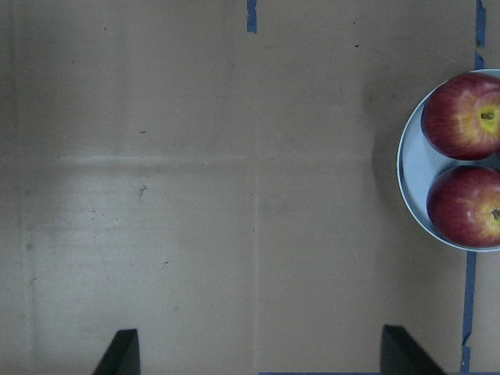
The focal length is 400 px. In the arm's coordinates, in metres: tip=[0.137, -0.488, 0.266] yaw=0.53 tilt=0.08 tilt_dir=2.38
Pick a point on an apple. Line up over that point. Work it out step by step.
Apple: pixel (461, 114)
Spot straight below the gripper: (246, 243)
Gap right in the picture ≈ 0.187 m
Gap up in the picture ≈ 0.120 m
Picture right, in the arm's axes = (cos(yaw), sin(yaw)) = (cos(0.53), sin(0.53)) = (0.863, 0.506)
Picture up, in the arm's axes = (-sin(yaw), cos(yaw)) = (-0.506, 0.863)
Move = gap right × picture right + gap up × picture up = 0.187 × (0.863, 0.506) + 0.120 × (-0.506, 0.863) = (0.101, 0.198) m
New position = tip + move = (0.137, -0.488) + (0.101, 0.198) = (0.238, -0.290) m
Length of the move = √(0.101² + 0.198²) = 0.222 m
Lined up before the move (within 0.02 m)? 0.222 ≥ 0.02, so no
